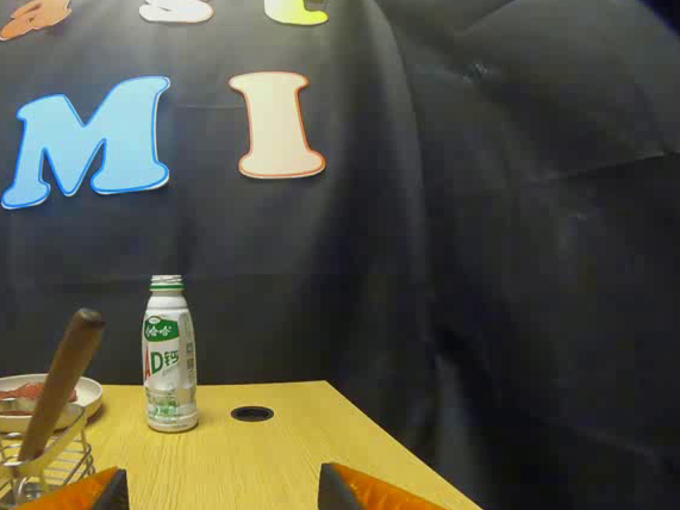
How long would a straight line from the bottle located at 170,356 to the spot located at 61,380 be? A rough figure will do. Going straight from the bottle located at 170,356 to the spot located at 61,380 covers 27 centimetres.
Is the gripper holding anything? No, there is nothing between the gripper's fingers.
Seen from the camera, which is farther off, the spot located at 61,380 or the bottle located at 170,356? Comparing the spot located at 61,380 with the bottle located at 170,356, the object at greater depth is the bottle.
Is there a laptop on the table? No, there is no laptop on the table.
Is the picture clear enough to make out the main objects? Yes, the main objects are easy to make out, though the image is a little soft.
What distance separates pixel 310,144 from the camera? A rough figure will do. Pixel 310,144 lies at roughly 78 centimetres from the camera.
